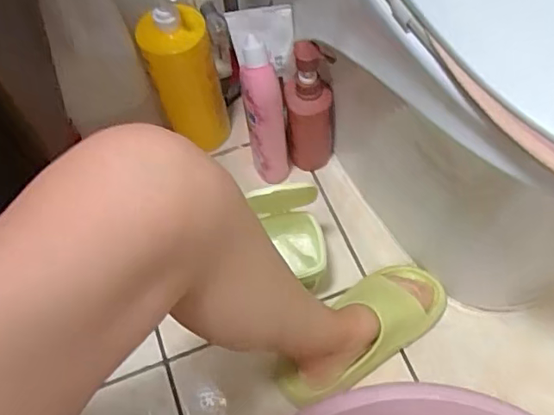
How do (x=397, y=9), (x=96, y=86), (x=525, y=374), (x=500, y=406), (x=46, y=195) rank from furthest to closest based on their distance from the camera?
(x=96, y=86)
(x=525, y=374)
(x=500, y=406)
(x=397, y=9)
(x=46, y=195)

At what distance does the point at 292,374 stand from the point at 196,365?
0.15 meters

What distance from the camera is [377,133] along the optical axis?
32.06 inches

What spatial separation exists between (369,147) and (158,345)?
1.422 ft

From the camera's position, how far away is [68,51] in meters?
0.77

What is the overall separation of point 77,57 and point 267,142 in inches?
11.14

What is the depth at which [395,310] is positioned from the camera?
0.69 metres

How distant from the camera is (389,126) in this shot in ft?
2.59

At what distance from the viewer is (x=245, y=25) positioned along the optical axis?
0.79 meters

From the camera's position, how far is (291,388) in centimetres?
70.0

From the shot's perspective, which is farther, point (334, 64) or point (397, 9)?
point (334, 64)

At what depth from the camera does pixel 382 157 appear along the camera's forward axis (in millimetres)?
847

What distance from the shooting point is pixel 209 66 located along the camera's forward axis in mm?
799

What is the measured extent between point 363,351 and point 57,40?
1.901 feet

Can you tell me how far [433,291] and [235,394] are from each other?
33.0 centimetres

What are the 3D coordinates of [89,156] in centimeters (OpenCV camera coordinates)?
(-10.7, -2.9, 31.8)

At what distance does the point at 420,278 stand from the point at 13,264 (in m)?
0.57

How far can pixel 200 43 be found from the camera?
75.8 centimetres

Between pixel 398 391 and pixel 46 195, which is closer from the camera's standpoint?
pixel 46 195

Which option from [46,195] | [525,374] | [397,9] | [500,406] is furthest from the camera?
[525,374]

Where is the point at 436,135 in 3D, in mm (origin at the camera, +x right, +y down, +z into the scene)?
(222, -100, 748)

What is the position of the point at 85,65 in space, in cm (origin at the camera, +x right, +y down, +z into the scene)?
(-26.3, -19.5, 77.7)

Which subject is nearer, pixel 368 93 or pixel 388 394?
pixel 388 394
